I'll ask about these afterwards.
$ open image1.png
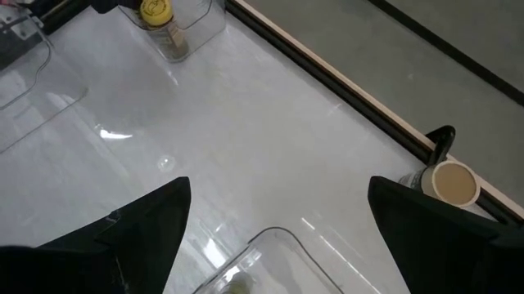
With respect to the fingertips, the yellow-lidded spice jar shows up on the left side of the frame.
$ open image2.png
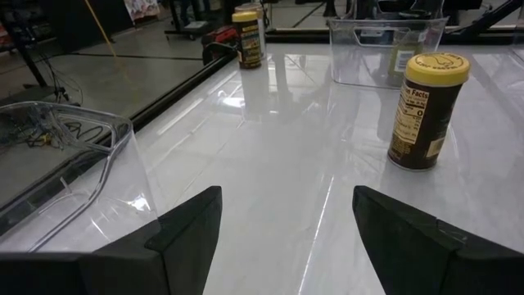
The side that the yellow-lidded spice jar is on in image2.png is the right.
